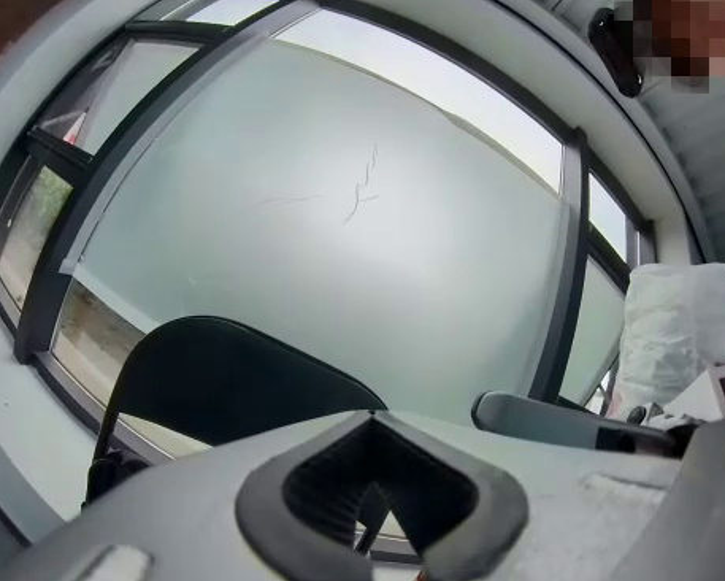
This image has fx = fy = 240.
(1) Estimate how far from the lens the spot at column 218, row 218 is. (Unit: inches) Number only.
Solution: 24.5
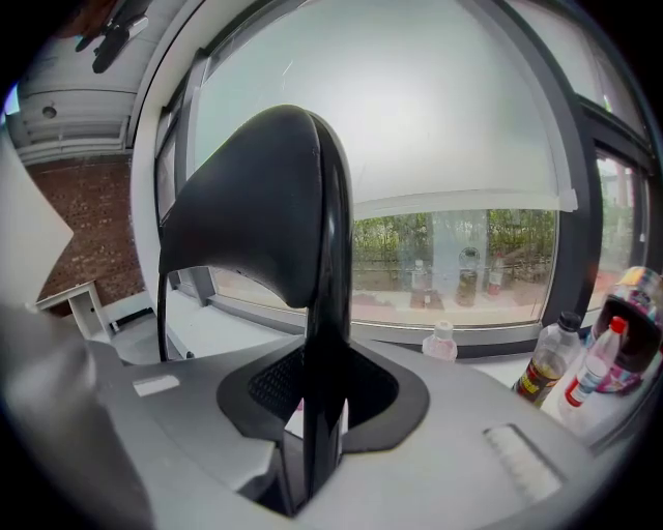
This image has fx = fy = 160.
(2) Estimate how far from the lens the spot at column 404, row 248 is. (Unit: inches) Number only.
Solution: 16.1
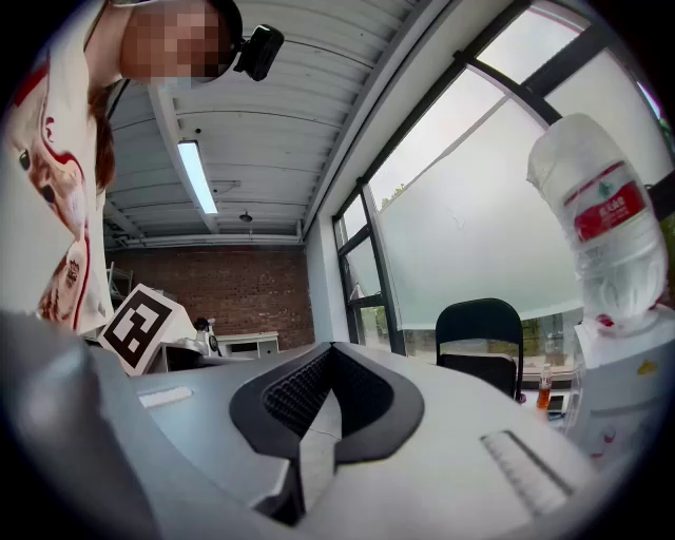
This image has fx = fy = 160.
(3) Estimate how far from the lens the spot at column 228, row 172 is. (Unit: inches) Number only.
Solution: 64.6
